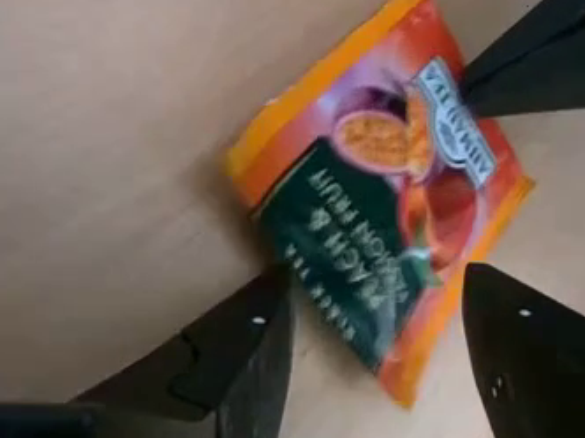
**Question:** Could you estimate how far the red-orange sachet seen at (381, 182) is from the camera (mm)?
**Answer:** 119

**Question:** how far between the point at (559, 95) and the red-orange sachet seen at (381, 182)
Measure in mm.
**Answer:** 47

**Question:** Estimate how far from the lens the point at (460, 342) is. Measure in mm.
**Answer:** 140

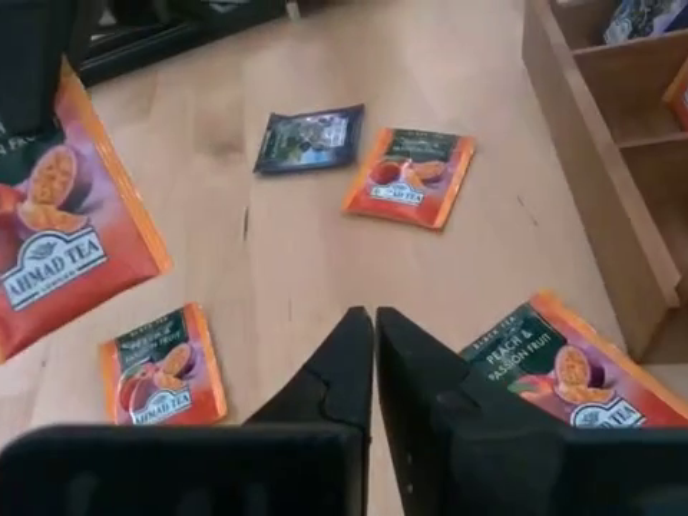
**Question:** Could you estimate how far the point at (20, 76) is from the camera (mm)?
**Answer:** 133

**Question:** how far between the red-orange peach tea sachet seen at (22, 217) and the point at (581, 208)
Measure in mm.
**Answer:** 250

**Question:** Estimate how far from the lens the red-orange peach tea sachet seen at (22, 217) is. Measure in mm.
**Answer:** 136

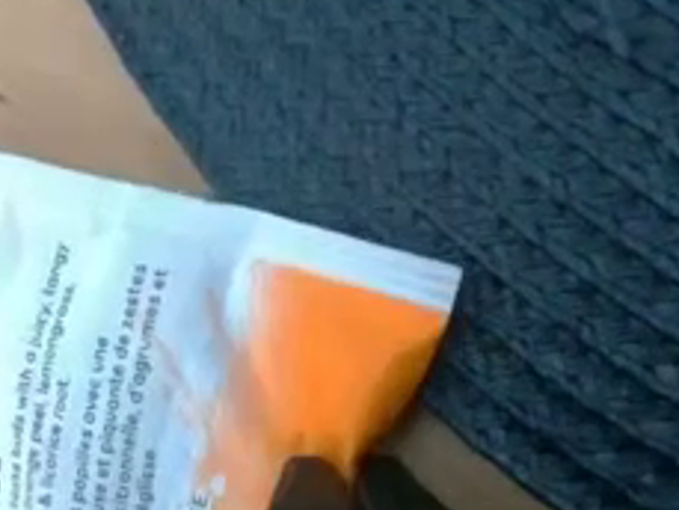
**Question:** Could you estimate how far the point at (434, 22) is from the camera (mm)?
**Answer:** 106

**Question:** how far between the white TAZO sachet seen at (78, 455) and the point at (126, 428)
Measure in mm.
**Answer:** 8

**Question:** Estimate how far from the lens the white TAZO sachet seen at (78, 455) is. Measure in mm.
**Answer:** 117

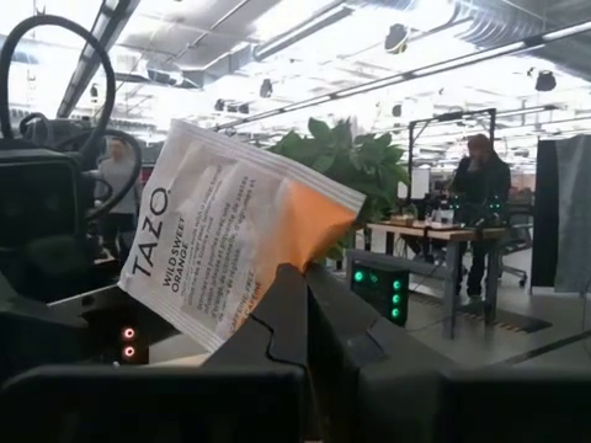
**Question:** Could you estimate how far the point at (510, 129) is from the camera (mm)?
**Answer:** 4444

**Question:** how far between the point at (37, 167) and the white-and-orange tea sachet seen at (233, 234)
Measure in mm.
**Answer:** 143

**Question:** Estimate how far from the lens the point at (37, 167) is. Measure in mm.
**Answer:** 194

